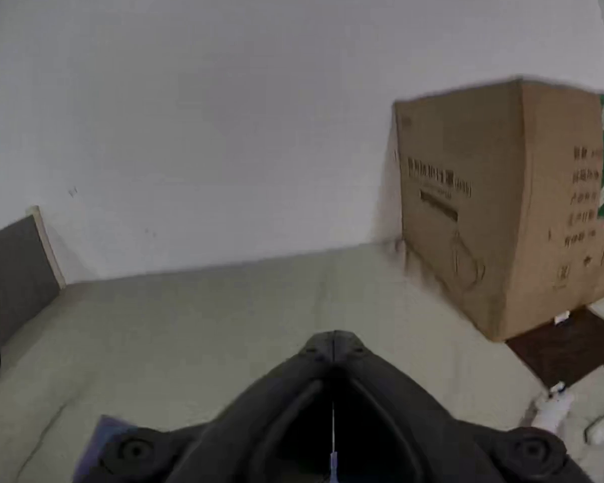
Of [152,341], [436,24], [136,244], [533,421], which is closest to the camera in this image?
[533,421]

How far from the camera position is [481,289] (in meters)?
0.499

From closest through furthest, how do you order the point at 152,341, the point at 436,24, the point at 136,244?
1. the point at 152,341
2. the point at 436,24
3. the point at 136,244

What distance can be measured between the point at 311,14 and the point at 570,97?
30.83 inches

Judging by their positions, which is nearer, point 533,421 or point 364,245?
point 533,421

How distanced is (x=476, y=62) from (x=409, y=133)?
435 millimetres

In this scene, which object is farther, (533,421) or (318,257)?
(318,257)

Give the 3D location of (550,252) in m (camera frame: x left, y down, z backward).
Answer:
(-0.436, 0.030, -0.377)

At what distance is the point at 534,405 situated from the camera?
30.5 centimetres

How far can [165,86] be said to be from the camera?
0.798 m

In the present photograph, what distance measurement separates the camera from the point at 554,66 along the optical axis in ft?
2.346

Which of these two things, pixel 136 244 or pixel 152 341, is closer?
pixel 152 341

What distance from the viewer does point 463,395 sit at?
377 millimetres

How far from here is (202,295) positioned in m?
0.833

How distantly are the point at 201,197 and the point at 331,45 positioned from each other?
66.5cm

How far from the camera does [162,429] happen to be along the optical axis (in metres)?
0.398

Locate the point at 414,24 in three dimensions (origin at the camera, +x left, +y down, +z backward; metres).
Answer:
(-0.363, -0.726, -0.714)

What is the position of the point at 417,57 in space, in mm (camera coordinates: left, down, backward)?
(-375, -612, -761)

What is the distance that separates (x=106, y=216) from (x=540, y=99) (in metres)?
1.331

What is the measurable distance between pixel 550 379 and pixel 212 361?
2.144 ft

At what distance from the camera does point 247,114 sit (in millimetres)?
842

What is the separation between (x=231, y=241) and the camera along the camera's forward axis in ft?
3.311

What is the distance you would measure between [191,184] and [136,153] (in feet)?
0.798
